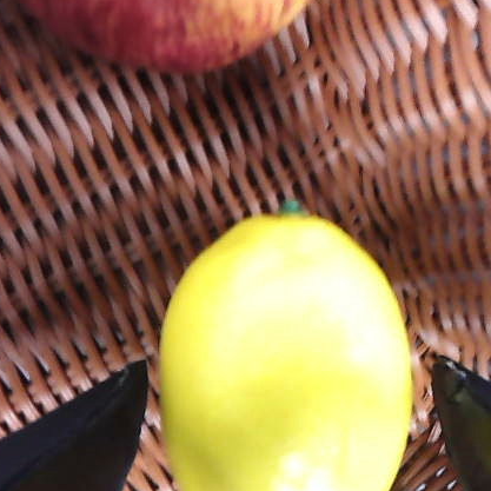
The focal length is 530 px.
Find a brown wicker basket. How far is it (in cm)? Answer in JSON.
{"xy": [431, 117], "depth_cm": 13.1}
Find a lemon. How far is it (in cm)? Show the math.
Location: (287, 382)
Edge pixels: (161, 381), (410, 381)
Size in pixels = 410 - 161 = 249 px
Real size ≈ 5.5 cm
Depth = focal length * real size / size in pixels = 530 * 5.5 / 249 = 11.7 cm
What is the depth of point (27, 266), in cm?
14.5
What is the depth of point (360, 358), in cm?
11.2
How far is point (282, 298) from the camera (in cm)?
11.3
